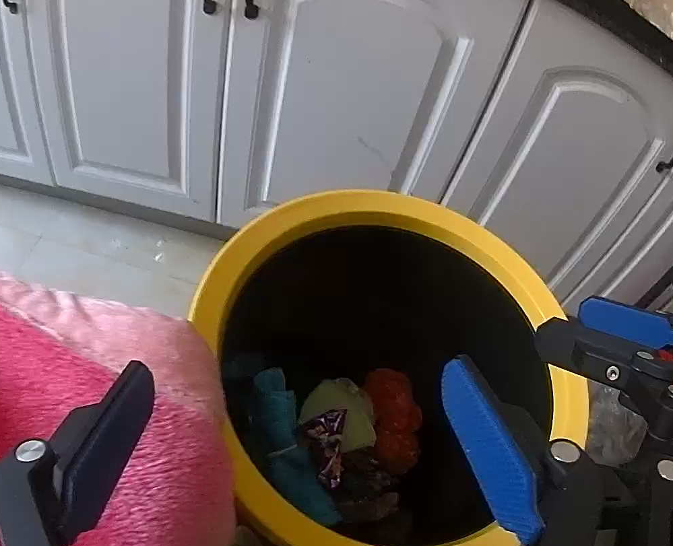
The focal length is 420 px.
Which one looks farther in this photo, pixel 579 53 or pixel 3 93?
pixel 3 93

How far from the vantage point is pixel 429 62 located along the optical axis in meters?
0.518

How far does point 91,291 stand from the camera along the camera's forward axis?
0.761 meters

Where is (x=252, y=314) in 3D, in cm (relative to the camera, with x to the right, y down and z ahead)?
(-6.1, 3.0, 29.5)

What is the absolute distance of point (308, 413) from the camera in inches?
16.12

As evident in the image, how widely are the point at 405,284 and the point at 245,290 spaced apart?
157mm

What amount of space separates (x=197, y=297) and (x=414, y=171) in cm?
51.8

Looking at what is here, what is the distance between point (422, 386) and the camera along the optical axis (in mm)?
425

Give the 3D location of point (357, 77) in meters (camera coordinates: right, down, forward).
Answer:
(0.035, -0.280, 0.552)

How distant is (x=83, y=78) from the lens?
22.46 inches

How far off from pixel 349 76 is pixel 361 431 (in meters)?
0.469

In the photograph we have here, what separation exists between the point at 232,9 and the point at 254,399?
1.657 feet

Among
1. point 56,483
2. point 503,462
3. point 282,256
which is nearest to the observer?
point 56,483

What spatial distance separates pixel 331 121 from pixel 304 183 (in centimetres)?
13.6

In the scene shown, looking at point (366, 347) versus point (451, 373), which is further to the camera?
point (366, 347)

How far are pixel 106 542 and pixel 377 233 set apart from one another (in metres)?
0.282

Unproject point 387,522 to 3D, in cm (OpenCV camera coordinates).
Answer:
(5.8, 25.5, 36.9)

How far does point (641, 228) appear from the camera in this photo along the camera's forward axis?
0.670m

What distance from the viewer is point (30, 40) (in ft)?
1.647

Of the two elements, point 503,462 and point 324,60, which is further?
point 324,60

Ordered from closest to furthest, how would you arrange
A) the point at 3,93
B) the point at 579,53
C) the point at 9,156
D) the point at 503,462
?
the point at 503,462, the point at 579,53, the point at 3,93, the point at 9,156

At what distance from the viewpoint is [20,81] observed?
56.5cm

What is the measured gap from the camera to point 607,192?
62.9 cm
